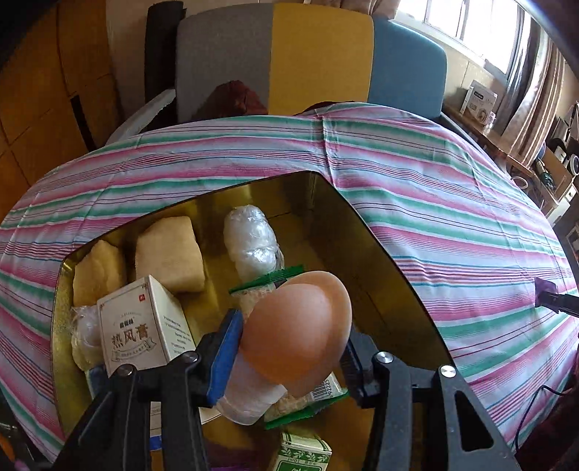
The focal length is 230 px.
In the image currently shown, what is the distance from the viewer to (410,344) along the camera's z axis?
13.6cm

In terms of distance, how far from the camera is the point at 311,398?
0.110 metres

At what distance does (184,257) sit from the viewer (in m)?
0.153

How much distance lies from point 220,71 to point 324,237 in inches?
32.33

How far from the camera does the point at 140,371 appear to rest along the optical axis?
0.200 feet

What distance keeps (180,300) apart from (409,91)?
102.6 centimetres

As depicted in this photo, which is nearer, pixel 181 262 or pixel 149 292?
pixel 149 292

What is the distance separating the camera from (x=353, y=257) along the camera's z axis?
0.613ft

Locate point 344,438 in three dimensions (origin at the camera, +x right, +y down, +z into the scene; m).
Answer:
(0.042, 0.147, 0.112)

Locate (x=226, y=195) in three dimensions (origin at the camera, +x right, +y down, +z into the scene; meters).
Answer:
(-0.055, -0.036, 0.193)

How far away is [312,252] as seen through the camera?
0.696 feet

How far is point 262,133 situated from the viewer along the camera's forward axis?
352 mm

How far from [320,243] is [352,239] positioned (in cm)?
4.2

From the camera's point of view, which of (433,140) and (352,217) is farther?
(433,140)

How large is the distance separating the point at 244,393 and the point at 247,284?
3.16 inches

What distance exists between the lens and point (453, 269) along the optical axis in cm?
21.6

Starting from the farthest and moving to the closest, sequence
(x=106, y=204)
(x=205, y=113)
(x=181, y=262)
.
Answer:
(x=205, y=113) > (x=106, y=204) > (x=181, y=262)

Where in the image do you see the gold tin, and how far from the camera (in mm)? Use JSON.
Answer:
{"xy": [383, 262], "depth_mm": 153}
